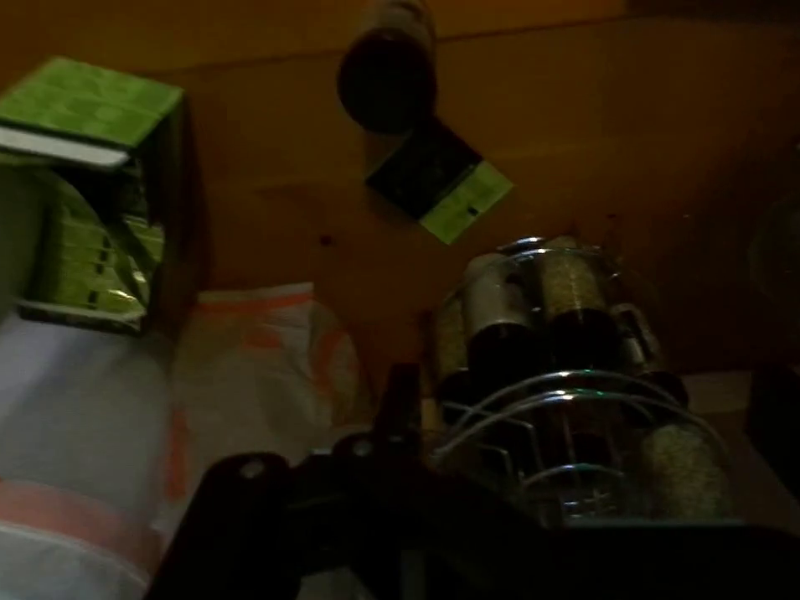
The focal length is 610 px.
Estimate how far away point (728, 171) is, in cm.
41.3
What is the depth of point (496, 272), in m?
0.420
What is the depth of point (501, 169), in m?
0.406
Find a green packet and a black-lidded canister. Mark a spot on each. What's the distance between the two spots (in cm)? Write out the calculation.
Green packet: at (83, 126), depth ≈ 30.6 cm
Black-lidded canister: at (388, 85), depth ≈ 27.5 cm
Offset in the image plane ≈ 15.6 cm
Depth offset = 30.6 - 27.5 = 3.1 cm
Straight-line distance = √(offset in the image plane² + depth offset²) = √(15.6² + 3.1²) = 15.9 cm
